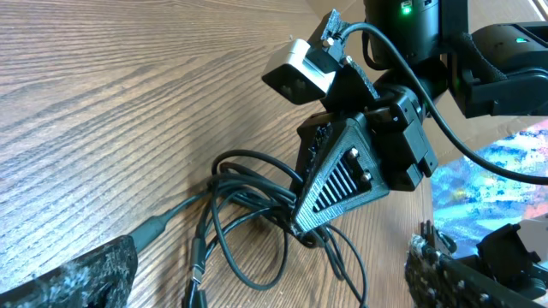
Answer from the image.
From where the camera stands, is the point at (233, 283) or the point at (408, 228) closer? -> point at (233, 283)
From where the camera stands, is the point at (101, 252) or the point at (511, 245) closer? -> point at (101, 252)
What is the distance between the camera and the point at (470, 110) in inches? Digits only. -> 9.1
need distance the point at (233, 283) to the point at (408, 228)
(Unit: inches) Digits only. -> 17.0
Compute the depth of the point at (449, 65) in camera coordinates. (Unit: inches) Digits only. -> 9.2
